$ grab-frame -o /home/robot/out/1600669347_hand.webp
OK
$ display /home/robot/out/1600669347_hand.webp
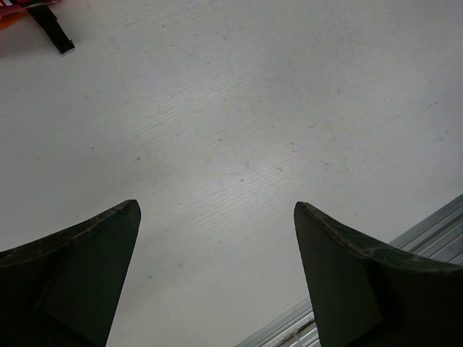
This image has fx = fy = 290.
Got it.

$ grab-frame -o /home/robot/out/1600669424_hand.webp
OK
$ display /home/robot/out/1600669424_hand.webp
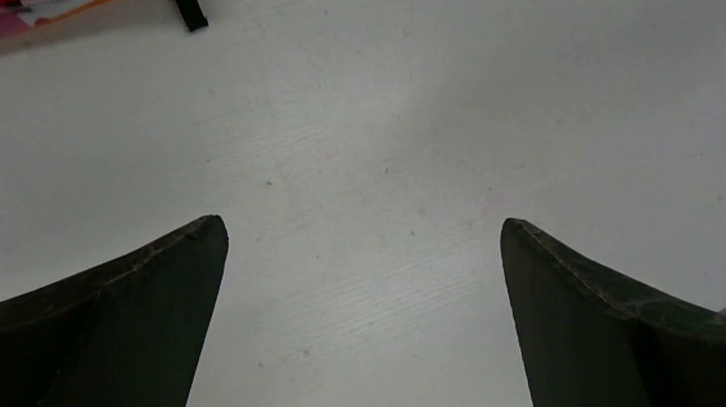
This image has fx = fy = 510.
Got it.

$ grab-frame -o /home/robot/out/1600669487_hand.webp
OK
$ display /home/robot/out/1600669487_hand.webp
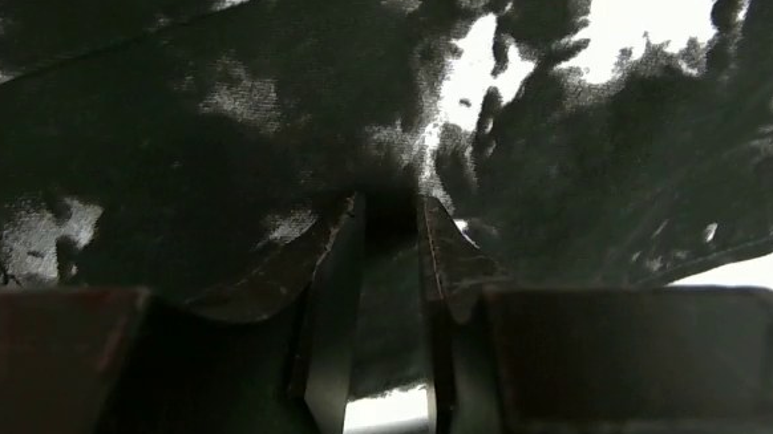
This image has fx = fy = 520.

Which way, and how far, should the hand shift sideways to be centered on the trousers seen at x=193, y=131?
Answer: 5.0 centimeters left
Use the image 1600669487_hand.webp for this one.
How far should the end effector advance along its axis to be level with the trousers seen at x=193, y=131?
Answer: 0.6 centimeters
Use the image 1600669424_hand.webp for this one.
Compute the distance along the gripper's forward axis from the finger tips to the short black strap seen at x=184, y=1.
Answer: 24.3 centimeters
